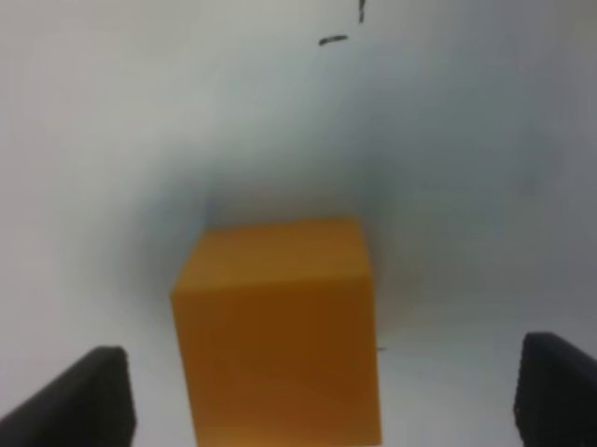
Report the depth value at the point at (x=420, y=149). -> 0.150 meters
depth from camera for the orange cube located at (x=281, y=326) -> 0.118 meters
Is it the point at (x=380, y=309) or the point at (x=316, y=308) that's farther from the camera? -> the point at (x=380, y=309)
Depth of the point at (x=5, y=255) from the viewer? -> 0.159 meters
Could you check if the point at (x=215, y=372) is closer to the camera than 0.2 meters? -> yes
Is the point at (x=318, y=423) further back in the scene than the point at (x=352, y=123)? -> no
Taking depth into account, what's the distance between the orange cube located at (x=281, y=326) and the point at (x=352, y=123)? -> 0.060 meters
